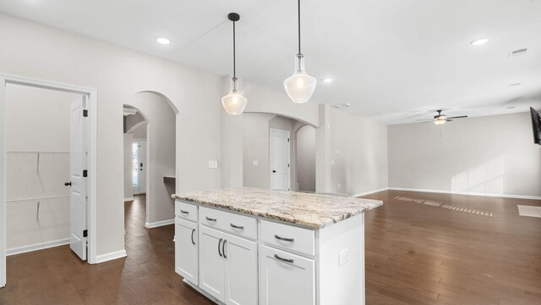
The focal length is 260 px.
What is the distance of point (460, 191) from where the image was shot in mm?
9117

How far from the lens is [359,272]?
1.99 metres

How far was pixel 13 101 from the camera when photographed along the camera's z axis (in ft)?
11.8

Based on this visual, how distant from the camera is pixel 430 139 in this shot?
965cm

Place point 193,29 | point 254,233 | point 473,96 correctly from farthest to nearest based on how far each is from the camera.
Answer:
1. point 473,96
2. point 193,29
3. point 254,233

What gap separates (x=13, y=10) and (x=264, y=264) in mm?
3381

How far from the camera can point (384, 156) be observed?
10453 millimetres

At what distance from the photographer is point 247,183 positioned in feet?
22.3

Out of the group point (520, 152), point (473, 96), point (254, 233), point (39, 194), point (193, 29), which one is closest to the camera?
point (254, 233)

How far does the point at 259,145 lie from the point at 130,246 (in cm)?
416

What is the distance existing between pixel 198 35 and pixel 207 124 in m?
1.53

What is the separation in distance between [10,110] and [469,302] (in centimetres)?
575

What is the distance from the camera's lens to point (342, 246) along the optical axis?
5.86ft

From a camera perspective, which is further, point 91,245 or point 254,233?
point 91,245

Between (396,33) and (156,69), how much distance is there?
10.4 ft

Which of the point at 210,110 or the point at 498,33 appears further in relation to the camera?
the point at 210,110

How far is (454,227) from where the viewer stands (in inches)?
188

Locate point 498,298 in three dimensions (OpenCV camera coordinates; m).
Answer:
(2.06, 1.32, 2.38)

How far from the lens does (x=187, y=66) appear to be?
407cm

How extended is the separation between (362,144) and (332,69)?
17.1 ft

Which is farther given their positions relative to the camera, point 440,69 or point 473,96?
point 473,96

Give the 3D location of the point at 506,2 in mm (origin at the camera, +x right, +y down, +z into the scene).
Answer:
(2209, -1395, 2455)

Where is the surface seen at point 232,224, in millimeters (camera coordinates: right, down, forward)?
(-288, 554, 2014)
